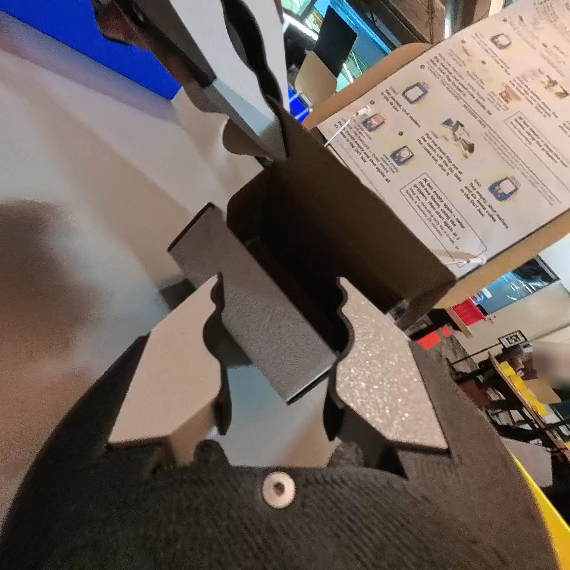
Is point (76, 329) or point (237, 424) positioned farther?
point (237, 424)

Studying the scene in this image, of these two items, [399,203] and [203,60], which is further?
[399,203]

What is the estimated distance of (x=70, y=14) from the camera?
33.0 centimetres

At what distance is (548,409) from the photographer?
461.5 cm

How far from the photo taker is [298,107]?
2.102m

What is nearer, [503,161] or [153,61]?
[503,161]

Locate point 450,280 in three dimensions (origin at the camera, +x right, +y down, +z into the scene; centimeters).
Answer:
(8.6, -0.1, 14.4)

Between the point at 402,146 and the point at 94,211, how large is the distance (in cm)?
37.3

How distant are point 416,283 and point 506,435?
16.246 ft

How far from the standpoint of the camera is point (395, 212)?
36.9cm

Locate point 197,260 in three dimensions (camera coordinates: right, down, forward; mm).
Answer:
(-67, -17, 209)

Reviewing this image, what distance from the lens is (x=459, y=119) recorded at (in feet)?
1.257

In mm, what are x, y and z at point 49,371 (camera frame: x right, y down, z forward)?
(-125, 47, 140)

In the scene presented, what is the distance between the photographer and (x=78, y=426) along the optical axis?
0.201ft

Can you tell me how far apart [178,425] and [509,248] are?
423 millimetres

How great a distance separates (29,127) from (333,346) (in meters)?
0.317

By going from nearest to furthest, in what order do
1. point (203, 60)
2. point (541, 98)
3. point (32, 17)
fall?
point (203, 60) < point (32, 17) < point (541, 98)

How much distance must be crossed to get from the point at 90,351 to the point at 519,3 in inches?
27.19

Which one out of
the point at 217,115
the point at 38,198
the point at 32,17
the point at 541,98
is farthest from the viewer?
the point at 217,115

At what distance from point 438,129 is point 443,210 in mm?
113

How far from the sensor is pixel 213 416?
0.068 metres

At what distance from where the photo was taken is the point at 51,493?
0.049m

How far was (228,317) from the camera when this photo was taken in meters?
0.198
